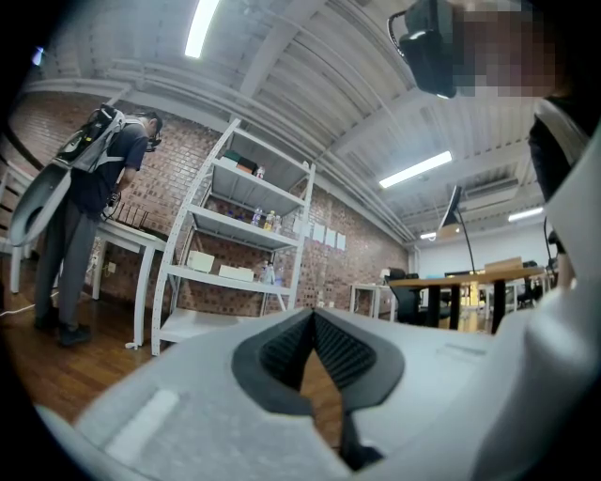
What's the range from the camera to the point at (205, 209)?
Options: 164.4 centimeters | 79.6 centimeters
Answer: 79.6 centimeters
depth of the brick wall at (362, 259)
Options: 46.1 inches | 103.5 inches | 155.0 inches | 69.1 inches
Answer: 103.5 inches
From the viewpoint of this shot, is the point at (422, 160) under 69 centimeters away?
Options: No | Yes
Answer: No
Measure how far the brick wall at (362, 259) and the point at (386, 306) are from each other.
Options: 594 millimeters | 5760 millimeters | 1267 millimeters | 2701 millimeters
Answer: 1267 millimeters
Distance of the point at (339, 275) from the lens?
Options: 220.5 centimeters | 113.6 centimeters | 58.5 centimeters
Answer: 220.5 centimeters
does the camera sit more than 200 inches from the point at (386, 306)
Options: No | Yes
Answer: No
